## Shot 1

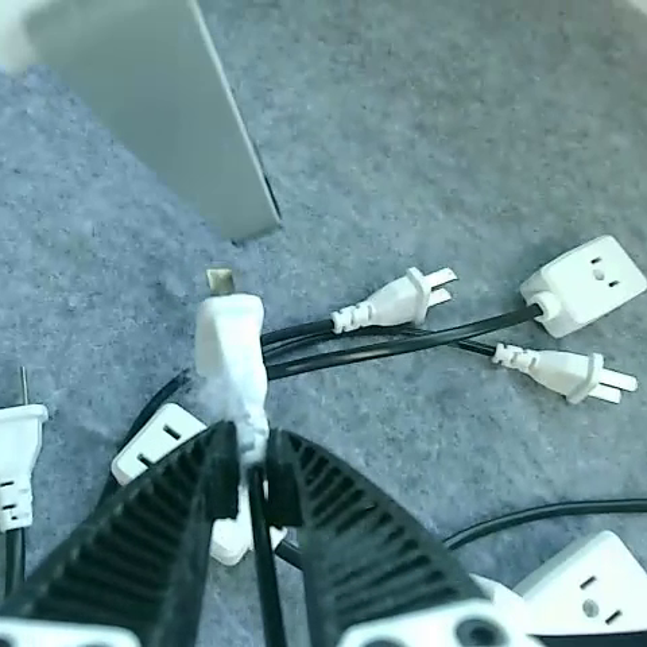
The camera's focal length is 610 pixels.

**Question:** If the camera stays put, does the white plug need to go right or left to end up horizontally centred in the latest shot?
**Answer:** Left

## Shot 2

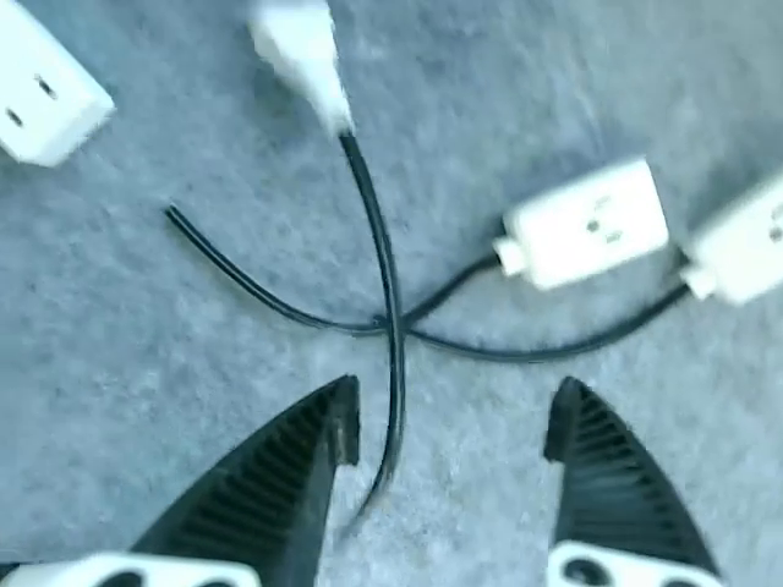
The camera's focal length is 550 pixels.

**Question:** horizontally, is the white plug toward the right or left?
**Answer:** Right

